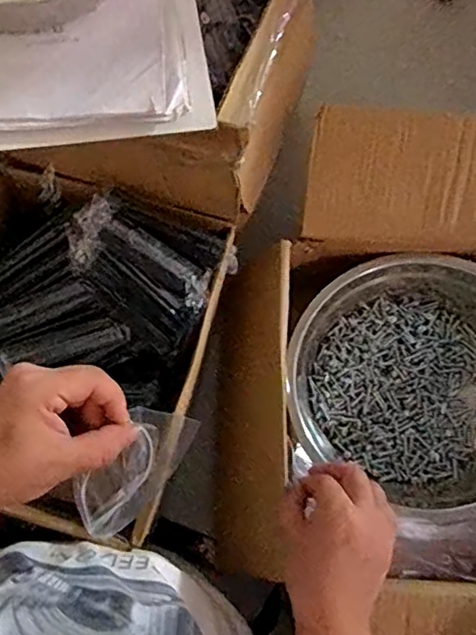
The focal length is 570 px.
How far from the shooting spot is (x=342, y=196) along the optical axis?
55.2cm

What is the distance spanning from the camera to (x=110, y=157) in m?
0.549

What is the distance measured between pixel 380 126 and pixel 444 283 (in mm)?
188

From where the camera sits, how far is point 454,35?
797 mm

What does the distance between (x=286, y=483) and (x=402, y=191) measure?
292mm

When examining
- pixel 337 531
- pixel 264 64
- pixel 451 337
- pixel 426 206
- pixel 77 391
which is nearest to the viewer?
pixel 77 391

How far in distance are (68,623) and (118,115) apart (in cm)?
34.1

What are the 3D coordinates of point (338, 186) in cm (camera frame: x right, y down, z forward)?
(9.5, -12.5, 54.9)

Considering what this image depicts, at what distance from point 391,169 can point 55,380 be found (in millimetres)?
375

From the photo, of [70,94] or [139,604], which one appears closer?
[139,604]

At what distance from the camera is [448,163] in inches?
21.60

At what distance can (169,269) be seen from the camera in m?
0.531

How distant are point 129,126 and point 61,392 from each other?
0.210 metres

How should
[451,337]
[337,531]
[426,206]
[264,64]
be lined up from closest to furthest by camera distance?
[337,531]
[264,64]
[426,206]
[451,337]

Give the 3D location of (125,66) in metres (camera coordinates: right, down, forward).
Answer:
(-0.088, -0.196, 0.443)

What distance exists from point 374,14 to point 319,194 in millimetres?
421

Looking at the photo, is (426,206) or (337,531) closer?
(337,531)

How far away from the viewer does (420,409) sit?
0.598 metres

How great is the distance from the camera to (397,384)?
0.600 meters

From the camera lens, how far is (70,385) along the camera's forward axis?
13.26 inches

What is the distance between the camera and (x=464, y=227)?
56.1 centimetres

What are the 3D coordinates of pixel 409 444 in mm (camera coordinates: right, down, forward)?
(174, 128, 586)

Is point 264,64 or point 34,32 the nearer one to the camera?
point 34,32
